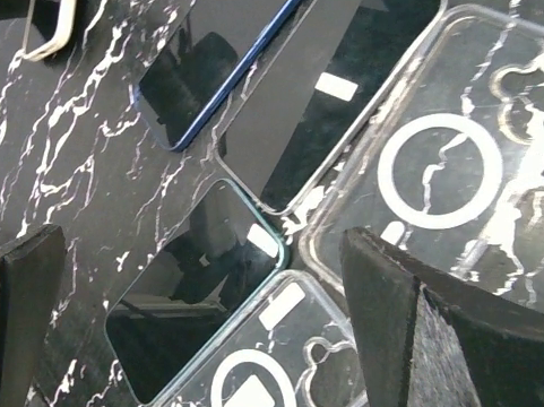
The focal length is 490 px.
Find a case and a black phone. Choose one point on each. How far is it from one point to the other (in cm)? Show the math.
Case: pixel (490, 98), depth ≈ 22.8 cm
Black phone: pixel (223, 254), depth ≈ 29.8 cm
Offset in the image plane ≈ 15.1 cm
Depth offset = 29.8 - 22.8 = 7.0 cm
Total distance = √(offset in the image plane² + depth offset²) = √(15.1² + 7.0²) = 16.6 cm
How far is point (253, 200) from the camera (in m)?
0.292
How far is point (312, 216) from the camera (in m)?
0.271
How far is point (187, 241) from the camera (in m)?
0.317
